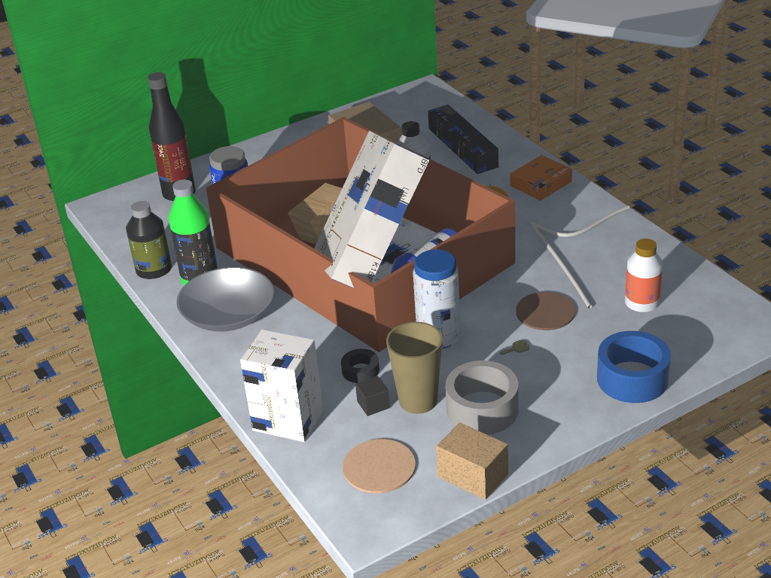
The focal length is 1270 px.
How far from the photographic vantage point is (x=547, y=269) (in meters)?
2.019

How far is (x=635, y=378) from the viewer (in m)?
1.734

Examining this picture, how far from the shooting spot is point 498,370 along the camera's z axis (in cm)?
176.3

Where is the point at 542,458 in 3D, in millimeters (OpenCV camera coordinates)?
(209, 226, 1687)

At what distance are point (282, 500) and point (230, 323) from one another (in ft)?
2.219

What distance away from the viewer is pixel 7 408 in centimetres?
279.2

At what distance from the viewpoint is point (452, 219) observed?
6.880ft

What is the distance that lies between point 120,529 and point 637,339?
1.182m

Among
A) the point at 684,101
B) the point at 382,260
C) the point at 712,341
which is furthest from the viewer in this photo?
the point at 684,101

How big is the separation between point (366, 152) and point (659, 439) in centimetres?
101.8

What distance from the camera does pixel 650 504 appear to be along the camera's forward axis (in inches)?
96.44

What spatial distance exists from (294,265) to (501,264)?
13.02 inches

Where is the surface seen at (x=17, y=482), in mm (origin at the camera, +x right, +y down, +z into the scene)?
(-756, 398, 2606)

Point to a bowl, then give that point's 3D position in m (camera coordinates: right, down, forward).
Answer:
(225,299), at (-0.253, 0.016, 2.003)

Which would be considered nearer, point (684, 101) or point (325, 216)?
point (325, 216)

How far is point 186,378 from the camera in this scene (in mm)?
2620

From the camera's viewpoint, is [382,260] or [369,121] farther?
[369,121]

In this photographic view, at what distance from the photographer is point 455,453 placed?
1.625m
